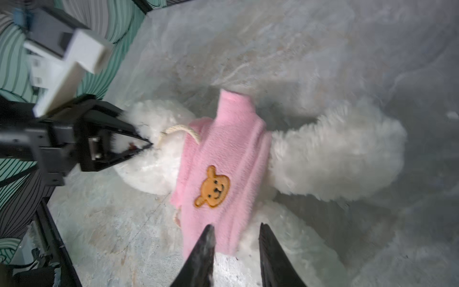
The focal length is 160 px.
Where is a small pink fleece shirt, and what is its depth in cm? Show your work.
Pixel: (235, 146)
Edges: (179, 168), (259, 187)
Span in pixels = √((259 − 179)² + (187 − 168)²) = 82 px
Real span ≈ 8.7 cm
Depth = focal length × real span ÷ span in pixels = 160 × 8.7 ÷ 82 = 17.0 cm
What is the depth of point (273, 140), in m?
0.17
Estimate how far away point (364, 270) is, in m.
0.16
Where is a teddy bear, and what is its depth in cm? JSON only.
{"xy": [338, 158], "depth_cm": 13.4}
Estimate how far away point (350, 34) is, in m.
0.23
